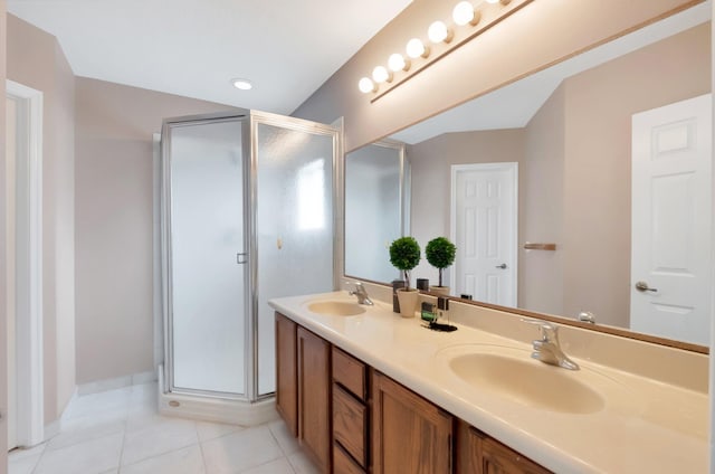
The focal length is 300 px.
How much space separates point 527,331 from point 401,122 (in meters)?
1.24

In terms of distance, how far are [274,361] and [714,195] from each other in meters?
2.28

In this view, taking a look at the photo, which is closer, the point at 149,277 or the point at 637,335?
the point at 637,335

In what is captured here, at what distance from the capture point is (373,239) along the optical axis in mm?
2074

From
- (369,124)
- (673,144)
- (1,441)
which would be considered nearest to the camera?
(1,441)

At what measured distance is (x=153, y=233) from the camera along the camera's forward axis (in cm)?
264

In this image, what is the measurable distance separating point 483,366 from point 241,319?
5.43ft

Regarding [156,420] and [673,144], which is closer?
[673,144]

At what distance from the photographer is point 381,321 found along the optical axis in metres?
1.47

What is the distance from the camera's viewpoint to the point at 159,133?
2652 mm

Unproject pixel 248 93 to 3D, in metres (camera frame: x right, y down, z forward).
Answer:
(-0.96, -1.27, 2.70)

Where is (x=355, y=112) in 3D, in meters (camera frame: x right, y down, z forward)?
(-0.01, -0.88, 2.15)

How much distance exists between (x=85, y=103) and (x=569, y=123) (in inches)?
129

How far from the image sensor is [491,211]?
135cm

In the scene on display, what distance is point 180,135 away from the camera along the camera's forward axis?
217 centimetres

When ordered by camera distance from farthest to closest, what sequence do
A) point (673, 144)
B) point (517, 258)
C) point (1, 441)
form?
1. point (517, 258)
2. point (673, 144)
3. point (1, 441)

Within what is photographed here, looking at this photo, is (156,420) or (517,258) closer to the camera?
(517,258)

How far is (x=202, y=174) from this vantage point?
2.17 meters

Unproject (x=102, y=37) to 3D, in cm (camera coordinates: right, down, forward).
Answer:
(-162, -127, 194)

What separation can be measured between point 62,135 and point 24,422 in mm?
1812

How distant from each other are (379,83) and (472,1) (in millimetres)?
649

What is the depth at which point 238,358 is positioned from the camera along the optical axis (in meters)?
2.14

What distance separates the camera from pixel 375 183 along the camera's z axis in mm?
2047
